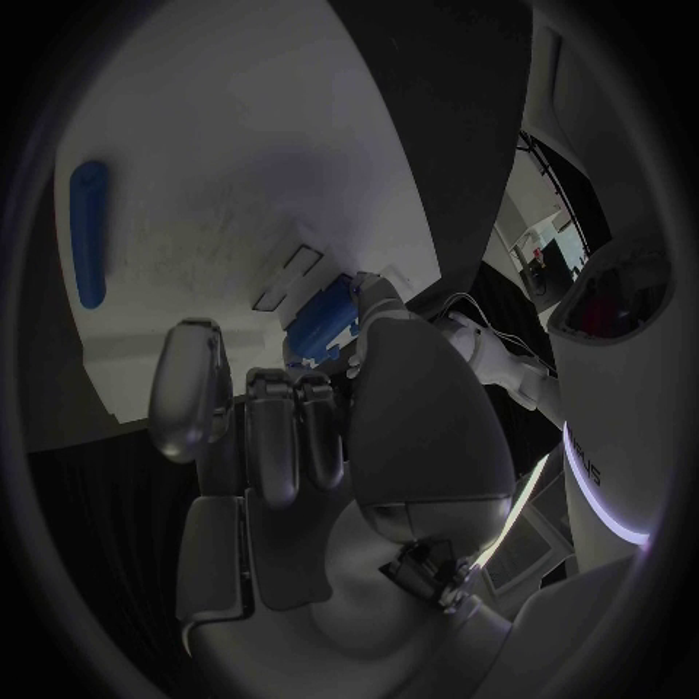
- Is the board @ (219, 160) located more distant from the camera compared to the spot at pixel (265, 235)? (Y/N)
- N.
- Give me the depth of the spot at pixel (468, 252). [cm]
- Around 27.0 cm.
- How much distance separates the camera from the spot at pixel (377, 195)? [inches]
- Around 4.2 in.
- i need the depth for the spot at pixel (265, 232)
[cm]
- Around 9.3 cm.
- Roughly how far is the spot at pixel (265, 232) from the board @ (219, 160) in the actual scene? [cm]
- Around 4.2 cm.
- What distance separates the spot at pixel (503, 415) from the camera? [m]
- Around 0.943 m.
